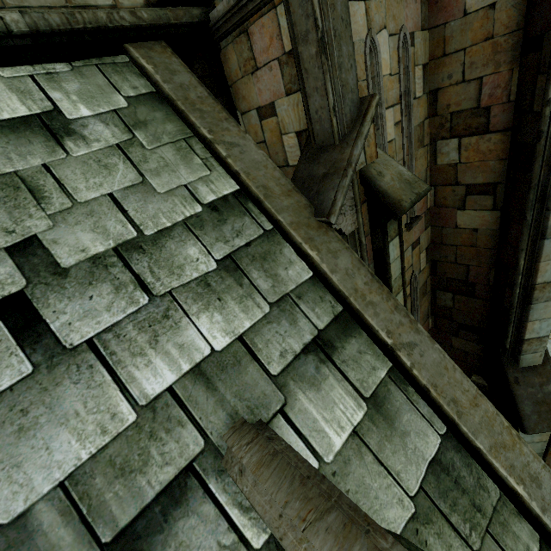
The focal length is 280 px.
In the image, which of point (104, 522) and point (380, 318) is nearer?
point (104, 522)

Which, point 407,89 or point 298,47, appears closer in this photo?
point 298,47

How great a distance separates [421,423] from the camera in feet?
9.29

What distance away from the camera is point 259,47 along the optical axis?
3838 mm

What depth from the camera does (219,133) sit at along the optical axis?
339cm

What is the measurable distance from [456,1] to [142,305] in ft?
20.5

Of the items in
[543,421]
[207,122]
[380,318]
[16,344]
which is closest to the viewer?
[16,344]

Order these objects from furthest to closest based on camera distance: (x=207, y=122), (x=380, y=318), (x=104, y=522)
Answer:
(x=207, y=122) → (x=380, y=318) → (x=104, y=522)

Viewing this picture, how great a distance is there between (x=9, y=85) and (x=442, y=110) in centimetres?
631

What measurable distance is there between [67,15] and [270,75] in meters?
2.38

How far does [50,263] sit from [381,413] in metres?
3.31

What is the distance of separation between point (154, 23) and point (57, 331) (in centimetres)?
391

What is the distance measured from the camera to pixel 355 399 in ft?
8.88

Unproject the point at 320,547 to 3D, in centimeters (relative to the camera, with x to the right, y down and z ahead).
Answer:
(24, 145, 147)

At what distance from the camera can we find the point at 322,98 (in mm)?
3314

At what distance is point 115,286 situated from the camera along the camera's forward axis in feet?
7.84

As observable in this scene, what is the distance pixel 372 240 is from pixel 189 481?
11.5ft

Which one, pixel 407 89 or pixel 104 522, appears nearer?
pixel 104 522

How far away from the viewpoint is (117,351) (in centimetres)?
220

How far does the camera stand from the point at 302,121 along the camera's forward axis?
3.97m

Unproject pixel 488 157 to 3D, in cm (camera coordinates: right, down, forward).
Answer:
(383, -211, 496)

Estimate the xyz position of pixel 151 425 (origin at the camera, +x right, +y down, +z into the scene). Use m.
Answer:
(-0.94, 1.14, 2.09)

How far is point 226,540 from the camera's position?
1.96 meters
